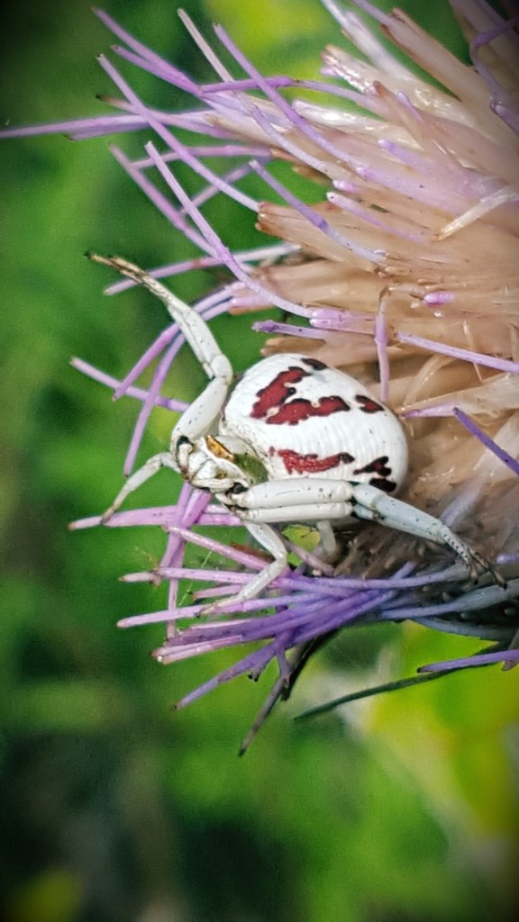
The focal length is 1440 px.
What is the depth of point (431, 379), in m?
0.05
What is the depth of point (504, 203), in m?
0.05
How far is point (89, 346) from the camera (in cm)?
5.2
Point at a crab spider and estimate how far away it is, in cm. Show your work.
Position in the image: (286, 448)
Opposite edges: (89, 255), (478, 575)
Size in the image = √((478 - 89)² + (575 - 255)²) = 504 px
Physical size ≈ 1.6 cm
Distance from the camera = focal length × physical size / size in the image = 1440 × 1.6 / 504 = 4.6 cm
